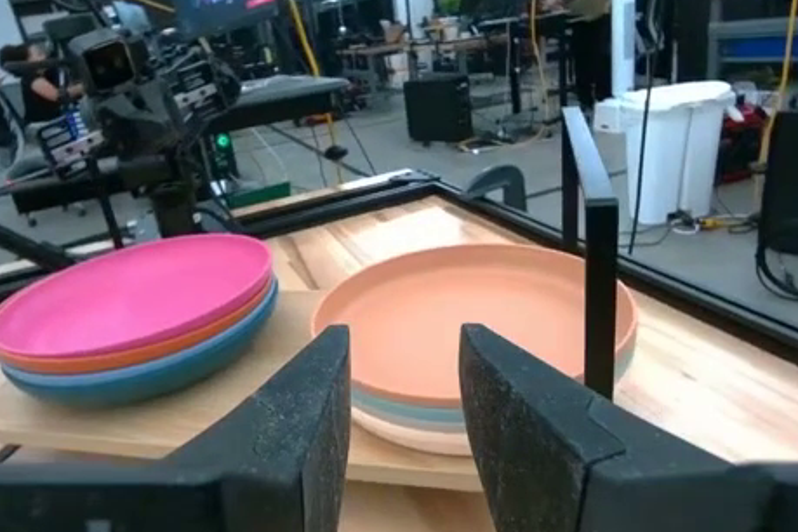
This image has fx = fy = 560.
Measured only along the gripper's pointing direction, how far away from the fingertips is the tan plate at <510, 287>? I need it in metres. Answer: It's 0.26 m.
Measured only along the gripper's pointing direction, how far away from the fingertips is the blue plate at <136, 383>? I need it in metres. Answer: It's 0.19 m.
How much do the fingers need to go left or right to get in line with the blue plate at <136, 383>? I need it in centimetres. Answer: Roughly 14 cm to the left for the blue plate at <136, 383>.
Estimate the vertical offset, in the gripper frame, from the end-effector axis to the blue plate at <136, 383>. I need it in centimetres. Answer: For the arm to point straight at the blue plate at <136, 383>, its up/down shift in the end effector's frame is 14 cm down.
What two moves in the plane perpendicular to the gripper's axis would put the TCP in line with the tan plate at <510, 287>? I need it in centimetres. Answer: Aligning the claw with the tan plate at <510, 287> in the gripper frame takes 9 cm to the right and 11 cm down.
